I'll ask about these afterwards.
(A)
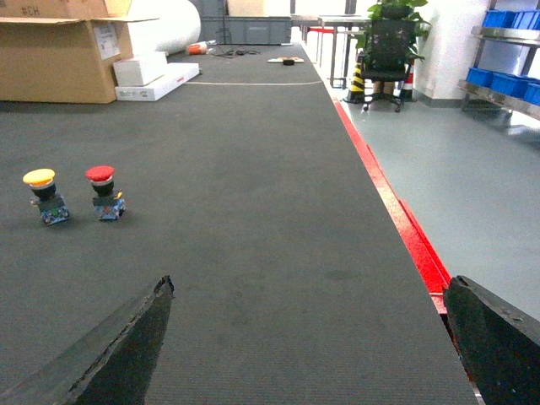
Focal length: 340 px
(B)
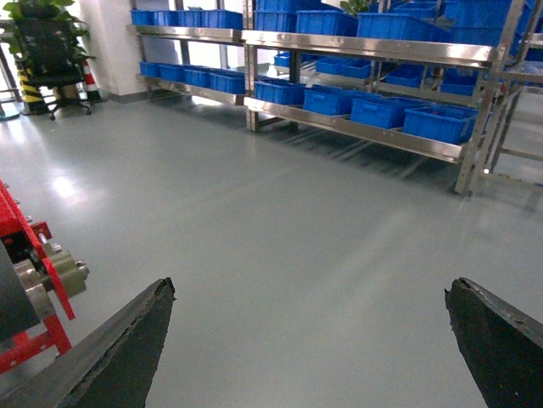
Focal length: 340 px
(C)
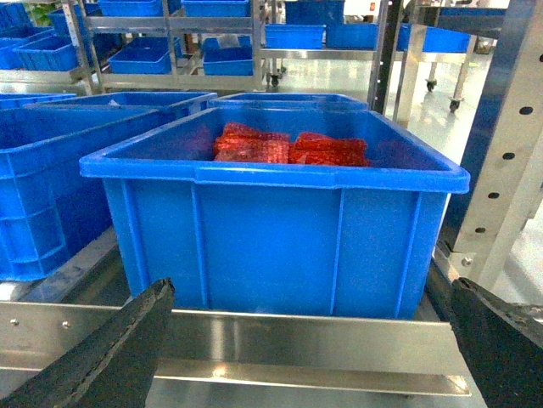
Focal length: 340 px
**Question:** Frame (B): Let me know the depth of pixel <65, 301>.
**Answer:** Roughly 47 cm.

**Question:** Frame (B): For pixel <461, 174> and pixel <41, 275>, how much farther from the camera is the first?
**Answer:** Pixel <461, 174> sits 175 cm further back.

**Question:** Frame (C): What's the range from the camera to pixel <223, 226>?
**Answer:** Maybe 33 cm.

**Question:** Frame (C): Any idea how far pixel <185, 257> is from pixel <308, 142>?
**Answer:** I'd say 39 cm.

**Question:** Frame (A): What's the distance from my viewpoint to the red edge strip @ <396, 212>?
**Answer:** Maybe 56 cm.

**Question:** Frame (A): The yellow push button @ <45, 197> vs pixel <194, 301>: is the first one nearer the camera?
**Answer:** No.

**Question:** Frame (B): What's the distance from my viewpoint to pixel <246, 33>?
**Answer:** About 280 cm from the camera.

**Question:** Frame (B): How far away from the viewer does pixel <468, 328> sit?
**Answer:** That's 9 cm.

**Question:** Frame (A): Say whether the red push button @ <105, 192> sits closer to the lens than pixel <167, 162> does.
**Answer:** Yes.

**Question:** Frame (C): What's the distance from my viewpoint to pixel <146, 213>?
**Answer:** It's 34 cm away.

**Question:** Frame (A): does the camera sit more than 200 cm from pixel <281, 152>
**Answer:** No.

